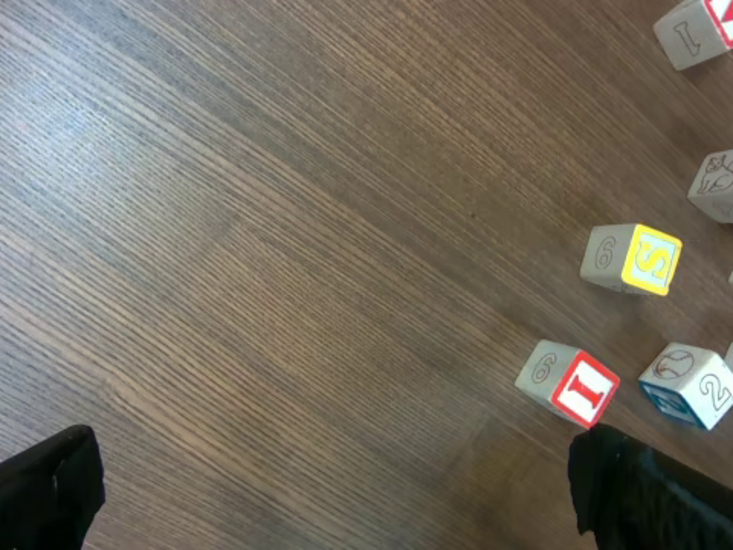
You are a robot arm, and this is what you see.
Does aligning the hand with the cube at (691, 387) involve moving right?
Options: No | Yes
Yes
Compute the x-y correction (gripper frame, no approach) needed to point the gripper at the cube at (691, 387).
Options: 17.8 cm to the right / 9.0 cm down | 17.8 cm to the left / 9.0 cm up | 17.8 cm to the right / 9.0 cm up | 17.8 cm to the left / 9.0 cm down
17.8 cm to the right / 9.0 cm down
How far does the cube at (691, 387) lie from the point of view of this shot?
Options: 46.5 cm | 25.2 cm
25.2 cm
